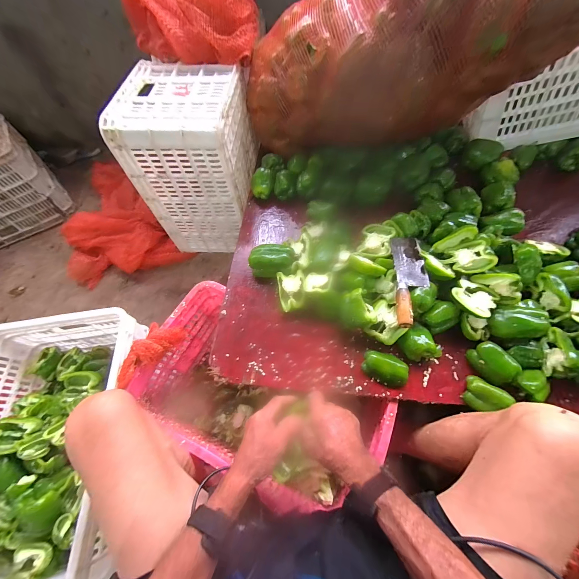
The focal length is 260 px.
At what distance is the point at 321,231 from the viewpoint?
661 mm

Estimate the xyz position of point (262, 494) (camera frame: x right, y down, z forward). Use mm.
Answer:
(-48, 369, 458)

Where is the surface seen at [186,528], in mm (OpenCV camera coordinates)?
(-131, 305, 325)

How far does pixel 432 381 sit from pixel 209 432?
55.5 cm

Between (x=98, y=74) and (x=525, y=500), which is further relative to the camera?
(x=98, y=74)

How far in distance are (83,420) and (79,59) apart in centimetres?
145.5

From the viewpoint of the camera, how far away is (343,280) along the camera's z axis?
554mm

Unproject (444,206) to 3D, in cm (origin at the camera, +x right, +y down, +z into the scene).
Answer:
(38.3, -20.7, 63.2)

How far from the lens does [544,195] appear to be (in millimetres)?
723

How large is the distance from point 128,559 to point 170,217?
80.5 cm

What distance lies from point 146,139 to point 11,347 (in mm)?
619

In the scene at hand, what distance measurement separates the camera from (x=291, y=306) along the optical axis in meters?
0.591

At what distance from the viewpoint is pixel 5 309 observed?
920 mm

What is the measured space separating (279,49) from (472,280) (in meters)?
0.693

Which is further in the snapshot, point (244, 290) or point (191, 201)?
point (191, 201)

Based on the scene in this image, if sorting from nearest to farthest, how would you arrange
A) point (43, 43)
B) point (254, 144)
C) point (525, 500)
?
point (525, 500), point (254, 144), point (43, 43)

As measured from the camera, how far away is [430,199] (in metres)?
0.667

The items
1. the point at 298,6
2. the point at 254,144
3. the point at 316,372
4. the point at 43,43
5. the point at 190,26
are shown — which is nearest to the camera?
the point at 316,372

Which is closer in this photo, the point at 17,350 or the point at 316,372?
the point at 316,372

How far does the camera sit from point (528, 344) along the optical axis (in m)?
0.520

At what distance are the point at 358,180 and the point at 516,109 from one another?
1.424 feet

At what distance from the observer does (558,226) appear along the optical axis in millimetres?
659

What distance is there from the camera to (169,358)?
0.654 metres
